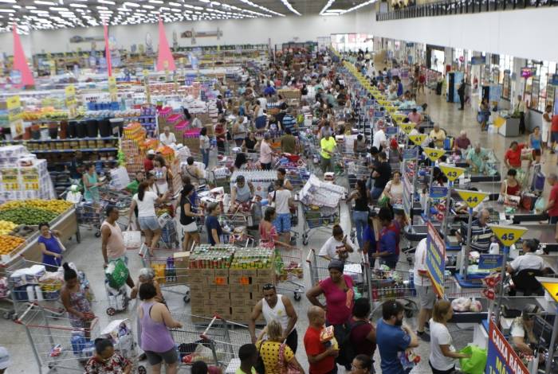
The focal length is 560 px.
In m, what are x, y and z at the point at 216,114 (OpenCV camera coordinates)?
(-2.43, -2.83, 21.89)

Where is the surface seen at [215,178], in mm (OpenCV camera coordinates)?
(-1460, -193, 12984)

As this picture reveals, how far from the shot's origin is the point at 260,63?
4494 centimetres

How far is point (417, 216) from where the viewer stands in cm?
1104

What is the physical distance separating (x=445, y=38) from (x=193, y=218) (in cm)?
1700

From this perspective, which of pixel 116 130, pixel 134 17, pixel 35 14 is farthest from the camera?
pixel 134 17

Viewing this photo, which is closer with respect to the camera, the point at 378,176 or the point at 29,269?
the point at 29,269

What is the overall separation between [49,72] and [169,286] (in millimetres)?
42720

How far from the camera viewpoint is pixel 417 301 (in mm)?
8555

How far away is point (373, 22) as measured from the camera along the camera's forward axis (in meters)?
51.4

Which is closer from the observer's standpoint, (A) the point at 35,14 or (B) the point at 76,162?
(B) the point at 76,162

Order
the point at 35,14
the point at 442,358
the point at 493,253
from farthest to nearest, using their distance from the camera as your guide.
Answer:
the point at 35,14, the point at 493,253, the point at 442,358

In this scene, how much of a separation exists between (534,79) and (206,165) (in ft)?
42.3

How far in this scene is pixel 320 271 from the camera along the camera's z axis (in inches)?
351

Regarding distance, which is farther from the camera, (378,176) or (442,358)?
(378,176)

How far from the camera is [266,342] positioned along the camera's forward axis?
5.27 m

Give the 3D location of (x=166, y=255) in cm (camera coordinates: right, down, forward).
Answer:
(-206, 125, 1030)

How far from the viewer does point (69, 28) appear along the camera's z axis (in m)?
64.5

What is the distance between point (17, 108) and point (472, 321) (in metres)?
14.4

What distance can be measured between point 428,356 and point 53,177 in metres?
11.8

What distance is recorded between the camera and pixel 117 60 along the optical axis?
140 ft

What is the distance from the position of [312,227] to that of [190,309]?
130 inches

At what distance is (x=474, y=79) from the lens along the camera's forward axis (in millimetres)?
29281
